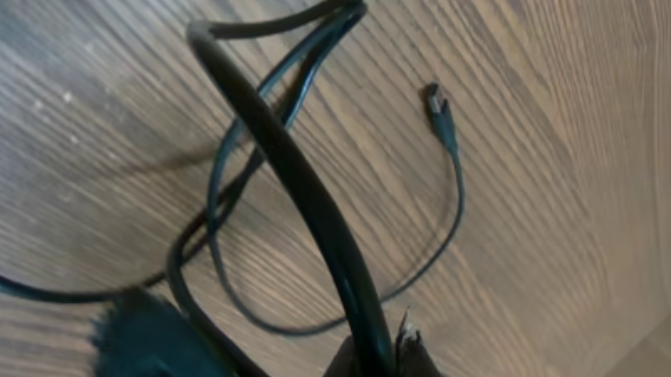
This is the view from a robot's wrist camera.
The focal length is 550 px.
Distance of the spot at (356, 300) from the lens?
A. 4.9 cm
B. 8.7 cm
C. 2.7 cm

B. 8.7 cm

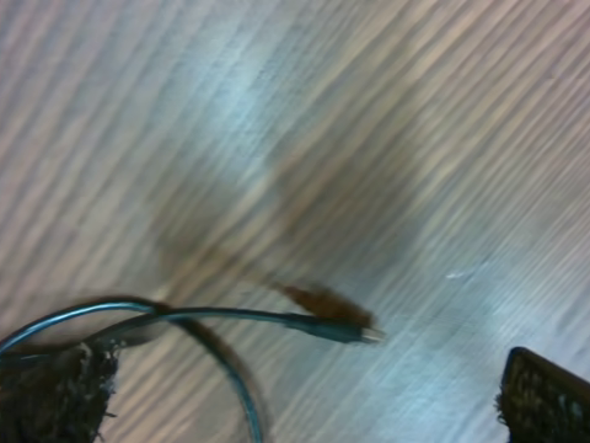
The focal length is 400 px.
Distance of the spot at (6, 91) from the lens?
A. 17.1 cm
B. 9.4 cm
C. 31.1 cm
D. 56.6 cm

A. 17.1 cm

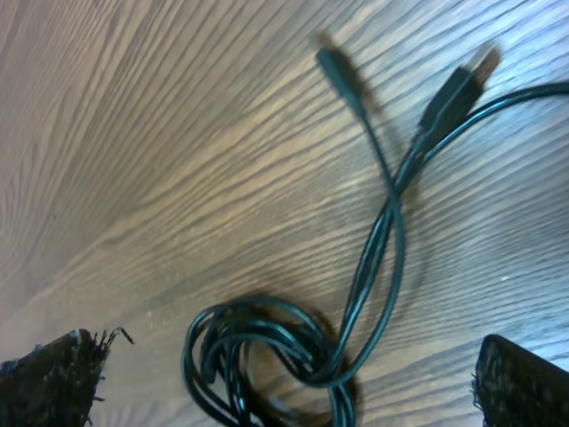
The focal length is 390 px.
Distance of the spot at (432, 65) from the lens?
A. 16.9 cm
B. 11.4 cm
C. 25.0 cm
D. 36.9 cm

A. 16.9 cm

